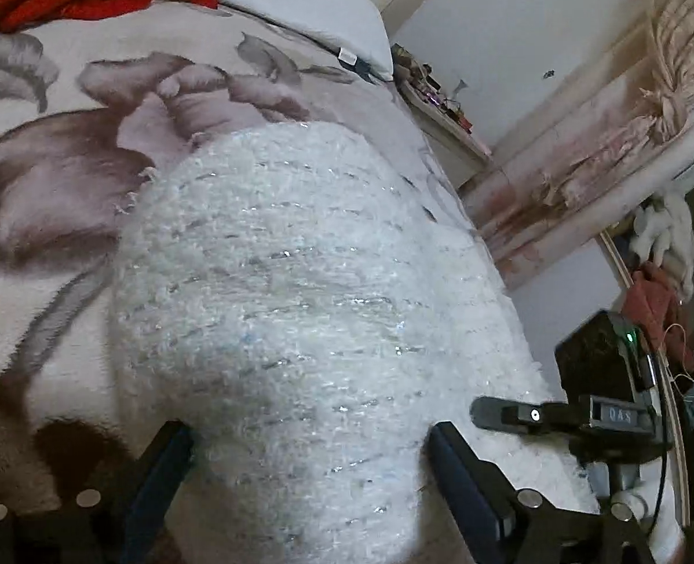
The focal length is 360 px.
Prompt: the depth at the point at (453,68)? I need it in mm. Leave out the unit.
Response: 1234

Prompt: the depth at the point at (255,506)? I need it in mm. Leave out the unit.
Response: 86

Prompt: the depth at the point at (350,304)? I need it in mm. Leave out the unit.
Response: 113

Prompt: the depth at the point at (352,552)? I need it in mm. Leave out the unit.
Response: 82

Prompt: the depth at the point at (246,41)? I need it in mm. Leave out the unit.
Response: 476

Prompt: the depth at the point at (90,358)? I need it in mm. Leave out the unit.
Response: 140

